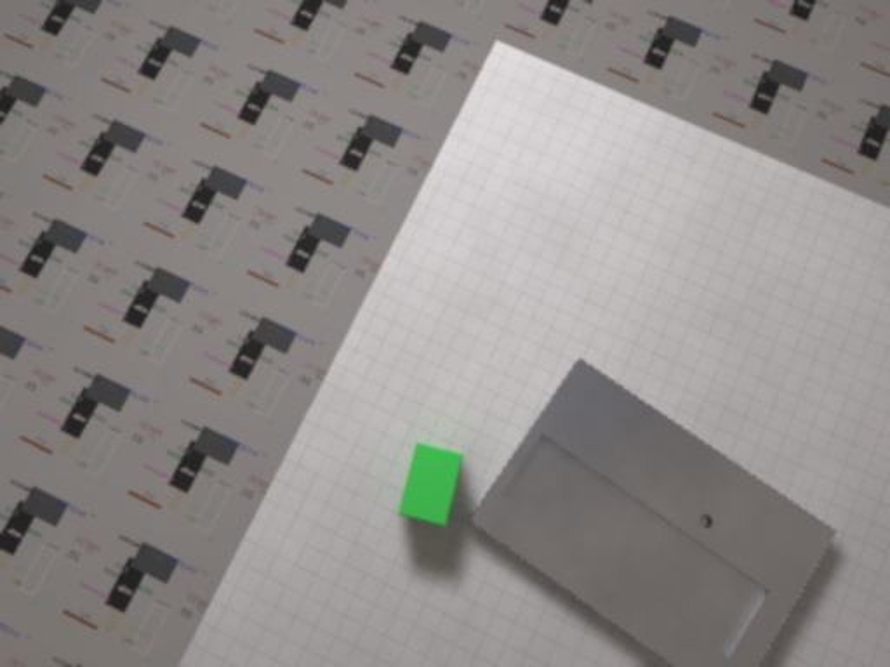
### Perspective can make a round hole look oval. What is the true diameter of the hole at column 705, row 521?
Approx. 1cm.

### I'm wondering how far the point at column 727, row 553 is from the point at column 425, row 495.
Approx. 22cm.

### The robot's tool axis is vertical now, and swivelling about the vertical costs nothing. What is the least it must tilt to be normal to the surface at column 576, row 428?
Approx. 0°.

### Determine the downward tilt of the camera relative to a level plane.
Approx. 79°.

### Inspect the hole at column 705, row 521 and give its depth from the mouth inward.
Approx. 1cm.

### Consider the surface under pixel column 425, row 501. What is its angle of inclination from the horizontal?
Approx. 0°.

